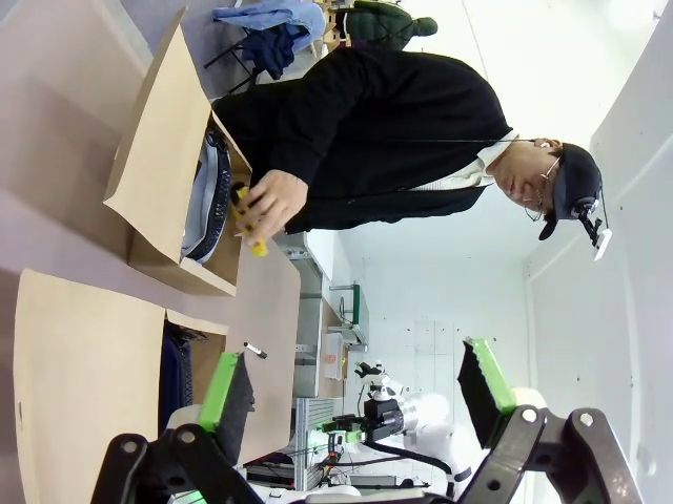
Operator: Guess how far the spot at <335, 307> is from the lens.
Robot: 2.49 metres.
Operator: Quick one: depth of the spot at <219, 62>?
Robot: 1.96 metres.
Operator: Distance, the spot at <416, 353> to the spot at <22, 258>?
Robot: 3.64 metres.
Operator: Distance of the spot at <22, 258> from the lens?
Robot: 0.29 metres.
